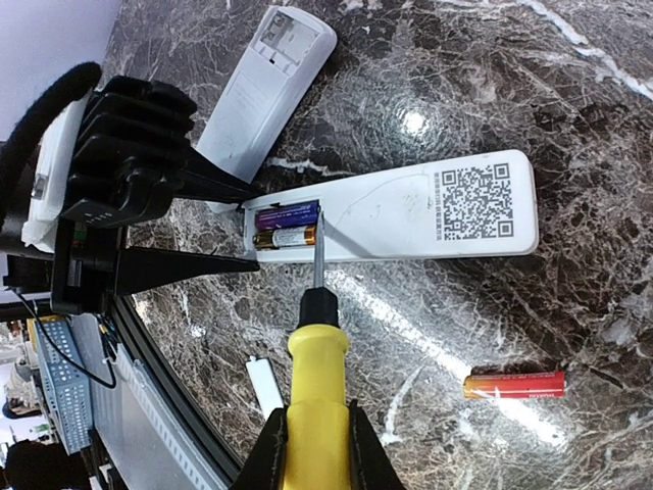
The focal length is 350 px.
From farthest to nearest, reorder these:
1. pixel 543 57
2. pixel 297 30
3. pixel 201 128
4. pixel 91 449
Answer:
pixel 91 449
pixel 201 128
pixel 297 30
pixel 543 57

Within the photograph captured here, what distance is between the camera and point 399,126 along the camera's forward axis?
0.151 meters

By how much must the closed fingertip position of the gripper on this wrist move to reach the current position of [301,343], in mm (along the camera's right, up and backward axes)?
(-5, 23, -7)

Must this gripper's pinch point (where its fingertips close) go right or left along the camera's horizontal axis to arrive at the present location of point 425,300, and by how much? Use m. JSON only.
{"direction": "right", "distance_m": 0.048}

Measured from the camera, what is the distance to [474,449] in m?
0.133

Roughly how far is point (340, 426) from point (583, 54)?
15.6 centimetres

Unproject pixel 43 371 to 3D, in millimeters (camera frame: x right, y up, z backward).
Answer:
(-695, -319, -661)

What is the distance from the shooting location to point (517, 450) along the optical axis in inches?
4.72

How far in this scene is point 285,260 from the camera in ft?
0.568

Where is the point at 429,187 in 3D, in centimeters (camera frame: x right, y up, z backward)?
(4.1, 2.2, -12.4)

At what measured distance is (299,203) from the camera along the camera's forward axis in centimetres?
16.5

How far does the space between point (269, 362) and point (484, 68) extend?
203 millimetres

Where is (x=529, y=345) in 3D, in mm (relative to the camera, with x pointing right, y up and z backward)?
(86, -40, -120)

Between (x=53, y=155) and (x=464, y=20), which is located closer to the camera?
(x=53, y=155)

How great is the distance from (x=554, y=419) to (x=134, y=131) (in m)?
0.177

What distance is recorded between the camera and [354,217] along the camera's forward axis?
0.476ft

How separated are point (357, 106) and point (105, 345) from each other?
0.487 meters

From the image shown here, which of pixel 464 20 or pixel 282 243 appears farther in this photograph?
pixel 282 243

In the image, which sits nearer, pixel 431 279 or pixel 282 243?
pixel 431 279

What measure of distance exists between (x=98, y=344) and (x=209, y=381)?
1.123 ft

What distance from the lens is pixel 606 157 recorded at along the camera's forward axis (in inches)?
3.79

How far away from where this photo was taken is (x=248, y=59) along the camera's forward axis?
0.614 feet

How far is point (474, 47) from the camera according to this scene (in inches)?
4.88

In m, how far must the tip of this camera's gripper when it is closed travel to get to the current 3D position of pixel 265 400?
0.140

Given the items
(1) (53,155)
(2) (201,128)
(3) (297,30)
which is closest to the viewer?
(1) (53,155)

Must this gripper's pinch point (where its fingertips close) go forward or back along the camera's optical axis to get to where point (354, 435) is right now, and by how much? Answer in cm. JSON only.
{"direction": "back", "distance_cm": 2.2}

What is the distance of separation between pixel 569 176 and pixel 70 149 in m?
0.162
